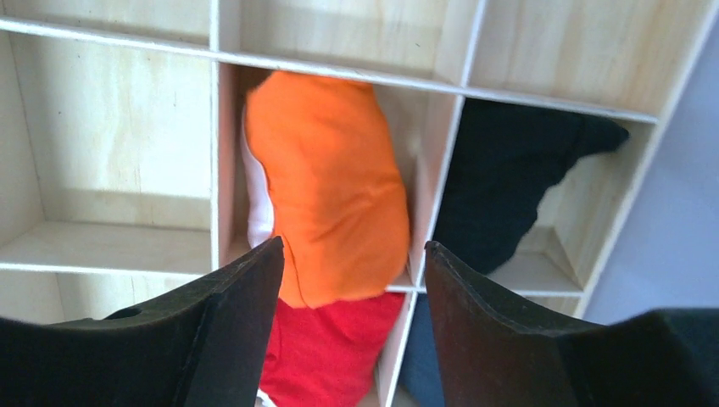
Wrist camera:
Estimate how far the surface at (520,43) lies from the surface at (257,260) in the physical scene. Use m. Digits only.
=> 0.189
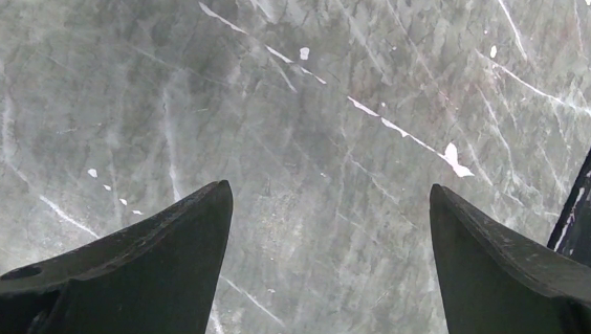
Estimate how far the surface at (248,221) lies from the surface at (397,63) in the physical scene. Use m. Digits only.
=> 0.134
